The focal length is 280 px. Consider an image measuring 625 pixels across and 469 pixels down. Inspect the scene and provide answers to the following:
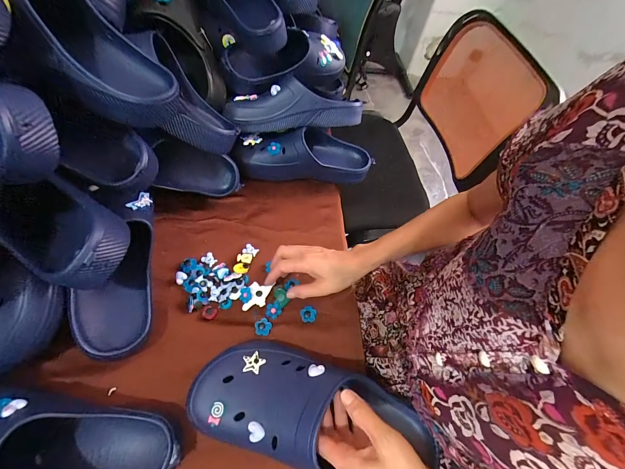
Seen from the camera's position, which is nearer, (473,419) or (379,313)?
(473,419)

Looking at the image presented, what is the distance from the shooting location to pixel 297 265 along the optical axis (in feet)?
1.302

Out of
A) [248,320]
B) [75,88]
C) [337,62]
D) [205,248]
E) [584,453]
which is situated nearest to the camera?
[584,453]

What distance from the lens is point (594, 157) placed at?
18.7cm

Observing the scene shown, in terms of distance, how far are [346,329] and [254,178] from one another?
34.5cm

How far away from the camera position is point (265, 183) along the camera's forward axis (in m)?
0.579

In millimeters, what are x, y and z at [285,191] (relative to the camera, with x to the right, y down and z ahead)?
(-57, -90, 580)

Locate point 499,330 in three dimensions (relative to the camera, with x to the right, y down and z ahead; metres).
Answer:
(0.151, 0.077, 0.224)

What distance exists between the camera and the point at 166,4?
0.422 meters

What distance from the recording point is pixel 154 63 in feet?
1.126

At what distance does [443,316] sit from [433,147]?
4.958 feet

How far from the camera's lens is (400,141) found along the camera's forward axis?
1.035 m

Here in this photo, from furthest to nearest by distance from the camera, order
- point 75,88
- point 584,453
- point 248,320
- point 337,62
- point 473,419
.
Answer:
point 337,62
point 248,320
point 75,88
point 473,419
point 584,453

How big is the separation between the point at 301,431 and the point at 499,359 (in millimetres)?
204

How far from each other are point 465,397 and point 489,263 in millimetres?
121

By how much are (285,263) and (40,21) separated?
0.364 m

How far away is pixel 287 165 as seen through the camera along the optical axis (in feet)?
1.799

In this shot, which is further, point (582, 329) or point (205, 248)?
point (205, 248)

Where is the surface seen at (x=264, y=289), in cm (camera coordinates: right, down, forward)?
(-7.7, 8.9, 44.9)

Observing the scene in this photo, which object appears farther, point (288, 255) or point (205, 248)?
point (205, 248)

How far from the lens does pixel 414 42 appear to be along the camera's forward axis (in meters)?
1.849

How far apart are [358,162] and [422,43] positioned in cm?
181.1

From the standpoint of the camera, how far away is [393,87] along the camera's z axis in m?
2.040
